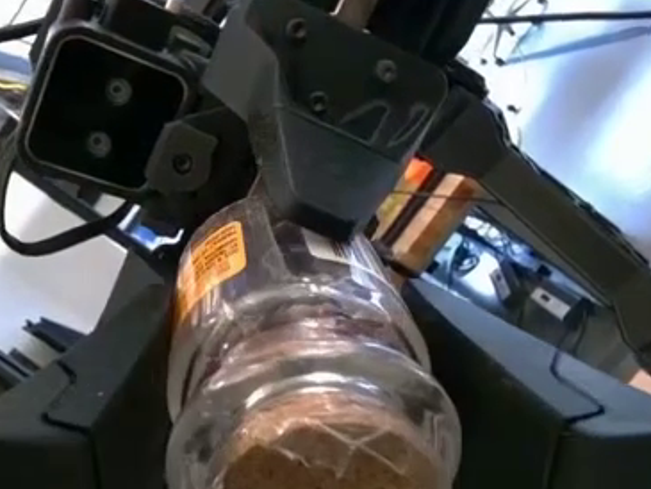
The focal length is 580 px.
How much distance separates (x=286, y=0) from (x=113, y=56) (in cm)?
6.0

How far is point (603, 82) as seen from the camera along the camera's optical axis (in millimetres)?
3108

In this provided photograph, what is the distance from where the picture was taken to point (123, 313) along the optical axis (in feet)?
0.291

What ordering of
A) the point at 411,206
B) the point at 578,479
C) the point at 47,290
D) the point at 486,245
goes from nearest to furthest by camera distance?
the point at 578,479 → the point at 411,206 → the point at 486,245 → the point at 47,290

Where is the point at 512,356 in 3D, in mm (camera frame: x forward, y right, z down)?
(79, 24, 14)

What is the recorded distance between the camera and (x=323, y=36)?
0.142m

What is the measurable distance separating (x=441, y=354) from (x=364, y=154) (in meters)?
0.042

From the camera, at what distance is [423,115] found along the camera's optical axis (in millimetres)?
146

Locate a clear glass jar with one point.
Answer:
(293,366)

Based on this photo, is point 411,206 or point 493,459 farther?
point 411,206

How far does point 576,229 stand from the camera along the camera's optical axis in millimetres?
498

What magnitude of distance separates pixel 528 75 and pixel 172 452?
416.4 cm

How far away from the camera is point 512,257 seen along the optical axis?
2339 millimetres

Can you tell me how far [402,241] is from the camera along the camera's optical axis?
154.4cm

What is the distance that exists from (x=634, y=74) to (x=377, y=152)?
3.266 m

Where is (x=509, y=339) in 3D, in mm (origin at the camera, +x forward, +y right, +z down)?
(84, 24, 13)

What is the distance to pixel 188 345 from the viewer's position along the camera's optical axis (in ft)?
0.269

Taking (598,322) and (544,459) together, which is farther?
(598,322)
